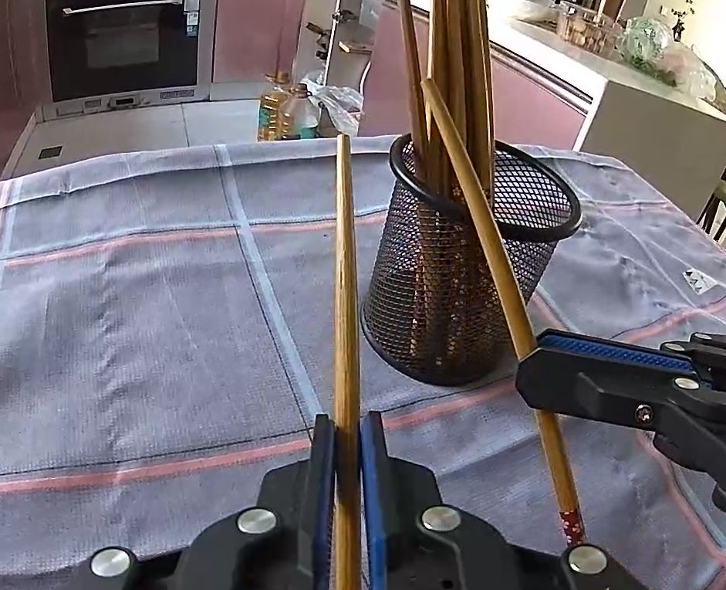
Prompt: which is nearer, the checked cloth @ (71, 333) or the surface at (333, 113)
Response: Between the checked cloth @ (71, 333) and the surface at (333, 113), the one that comes first in depth is the checked cloth @ (71, 333).

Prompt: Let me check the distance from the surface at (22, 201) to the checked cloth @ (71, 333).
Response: Measured point to point, the surface at (22, 201) and the checked cloth @ (71, 333) are 5.4 inches apart.

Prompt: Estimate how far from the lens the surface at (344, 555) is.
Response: Relative to the camera, the surface at (344, 555) sits at a depth of 4.1 inches.

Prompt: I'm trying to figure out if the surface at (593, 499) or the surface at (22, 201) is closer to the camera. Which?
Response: In this photo, of the surface at (593, 499) and the surface at (22, 201), the one closer to the camera is the surface at (593, 499).

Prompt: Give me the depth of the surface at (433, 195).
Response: The surface at (433, 195) has a depth from the camera of 6.8 inches.

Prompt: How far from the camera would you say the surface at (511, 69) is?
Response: From the viewpoint of this photo, the surface at (511, 69) is 30.5 inches away.

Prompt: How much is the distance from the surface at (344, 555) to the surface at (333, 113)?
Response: The surface at (344, 555) and the surface at (333, 113) sit about 65.1 inches from each other.

